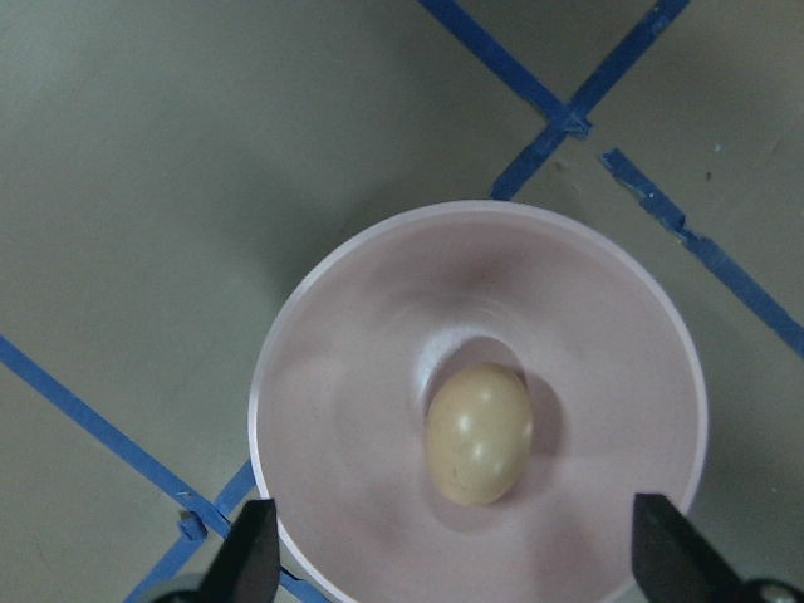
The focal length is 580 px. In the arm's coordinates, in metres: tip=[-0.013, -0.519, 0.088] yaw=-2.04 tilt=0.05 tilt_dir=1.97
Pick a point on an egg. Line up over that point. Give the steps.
Egg: at (479, 426)
Going straight down, the gripper lands at: (443, 430)
Gap right in the image: about 0.014 m
Gap up in the image: about 0.001 m
Image right, in the arm's axes = (cos(yaw), sin(yaw)) = (cos(-2.04), sin(-2.04)) = (-0.452, -0.892)
Image up, in the arm's axes = (-sin(yaw), cos(yaw)) = (0.892, -0.452)
Move = gap right * image right + gap up * image up = 0.014 * (-0.452, -0.892) + 0.001 * (0.892, -0.452) = (-0.005, -0.013) m
New position = tip + move = (-0.013, -0.519) + (-0.005, -0.013) = (-0.018, -0.532) m
Distance to move = sqrt((-0.005)^2 + (-0.013)^2) = 0.014 m
Lined up before the move (within 0.02 m)? 0.014 < 0.02, so yes
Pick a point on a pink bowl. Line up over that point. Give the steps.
Pink bowl: at (447, 285)
Going straight down, the gripper lands at: (443, 430)
Gap right in the image: about 0.003 m
Gap up in the image: about 0.053 m
Image right, in the arm's axes = (cos(yaw), sin(yaw)) = (cos(-2.04), sin(-2.04)) = (-0.452, -0.892)
Image up, in the arm's axes = (-sin(yaw), cos(yaw)) = (0.892, -0.452)
Move = gap right * image right + gap up * image up = 0.003 * (-0.452, -0.892) + 0.053 * (0.892, -0.452) = (0.046, -0.027) m
New position = tip + move = (-0.013, -0.519) + (0.046, -0.027) = (0.033, -0.546) m
Distance to move = sqrt(0.046^2 + (-0.027)^2) = 0.053 m
Lined up before the move (within 0.02 m)? 0.053 >= 0.02, so no
